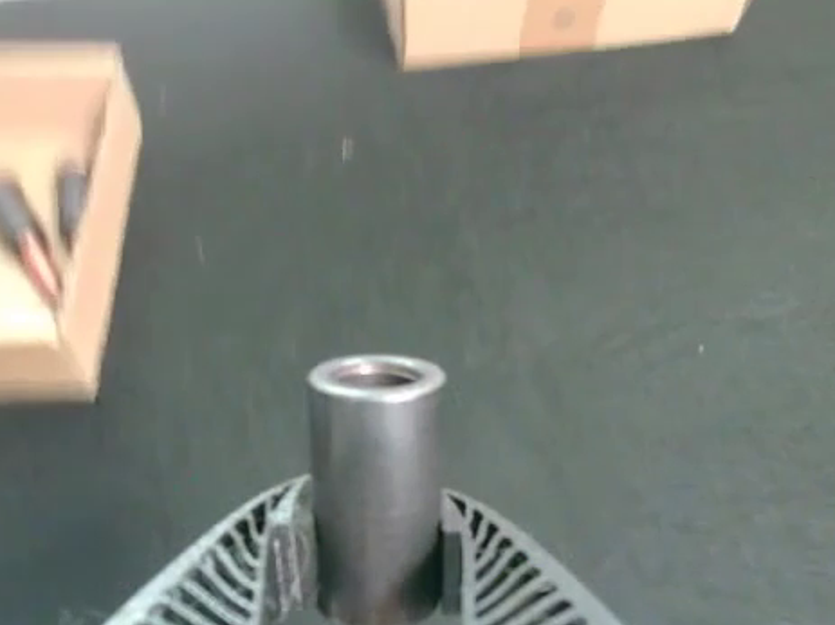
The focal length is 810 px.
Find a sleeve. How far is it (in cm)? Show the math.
Location: (379, 461)
Edges: (314, 492), (440, 492)
Apparent size = 440 - 314 = 126 px
Physical size ≈ 1.9 cm
Depth = focal length · physical size / apparent size = 810 · 1.9 / 126 = 12.2 cm
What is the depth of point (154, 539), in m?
0.28
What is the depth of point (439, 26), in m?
0.41
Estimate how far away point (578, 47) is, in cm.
43.5
